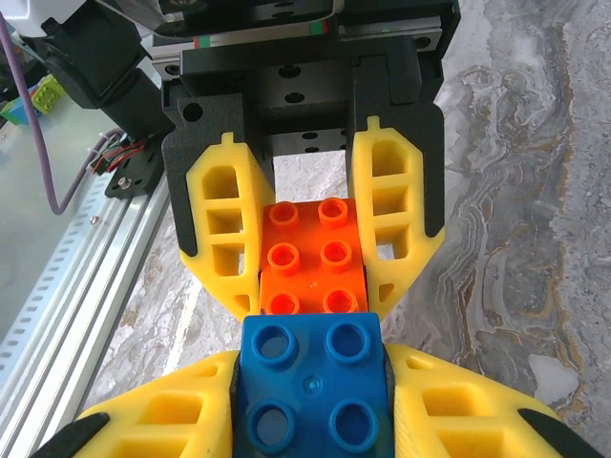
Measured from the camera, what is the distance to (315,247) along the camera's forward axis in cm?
11.8

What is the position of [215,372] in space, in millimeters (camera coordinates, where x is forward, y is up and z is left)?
(81, -31, 20)

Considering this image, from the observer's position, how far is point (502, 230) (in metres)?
0.205

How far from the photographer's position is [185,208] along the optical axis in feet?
0.376

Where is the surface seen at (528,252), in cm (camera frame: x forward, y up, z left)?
(19.3, -1.2, -11.6)

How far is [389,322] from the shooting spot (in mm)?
204

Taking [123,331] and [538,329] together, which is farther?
[123,331]

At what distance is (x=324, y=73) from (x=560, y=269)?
6.03 inches

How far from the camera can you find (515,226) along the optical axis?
20.3 centimetres

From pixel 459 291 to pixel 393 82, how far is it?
0.130 metres

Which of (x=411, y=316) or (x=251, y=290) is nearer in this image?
(x=251, y=290)

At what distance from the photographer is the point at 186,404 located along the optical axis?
0.068m

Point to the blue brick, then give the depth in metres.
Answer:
[309, 415], 0.071 metres

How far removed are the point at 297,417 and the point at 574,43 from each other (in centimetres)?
31.0

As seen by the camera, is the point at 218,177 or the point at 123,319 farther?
the point at 123,319

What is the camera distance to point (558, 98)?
0.235 metres

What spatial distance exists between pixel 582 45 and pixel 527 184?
12.1cm

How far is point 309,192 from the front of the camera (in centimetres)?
28.5
